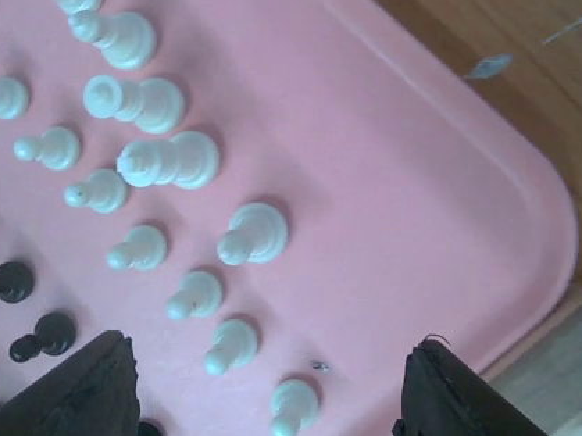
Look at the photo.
L/R of the pink tray located at (432, 222) w.r.t. gripper: Right.
the pink tray located at (432, 222) depth along approach from the gripper tips: 7 cm.
